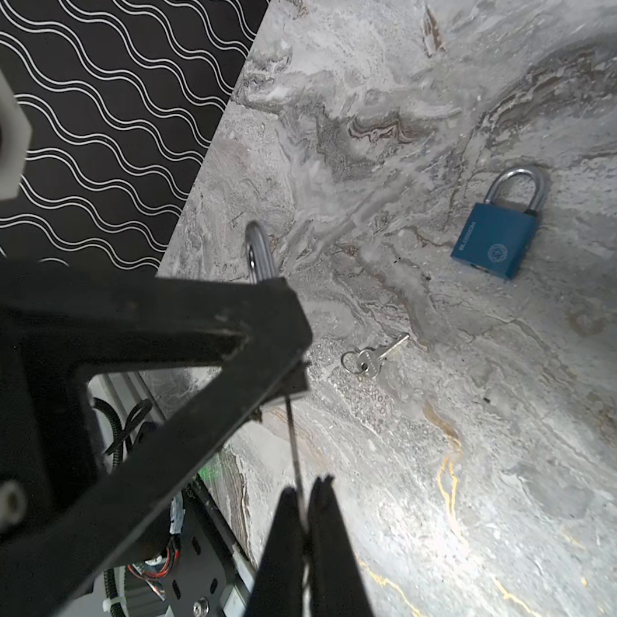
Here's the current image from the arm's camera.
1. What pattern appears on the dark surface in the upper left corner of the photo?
It bears a repeating pattern of light, wavy lines.
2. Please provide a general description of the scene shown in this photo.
The photo looks down on a grey, stone-like surface on which a blue padlock and keys on a ring are resting. Dark robotic gripper parts occupy the left and lower portions of the view, partly hiding another metal shackle. Wiring and a dark, patterned surface are also visible on the left side.
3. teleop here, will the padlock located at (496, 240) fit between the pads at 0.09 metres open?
yes
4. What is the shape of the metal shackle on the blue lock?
A U-shaped arch.
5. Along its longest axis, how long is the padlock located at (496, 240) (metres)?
0.065 metres
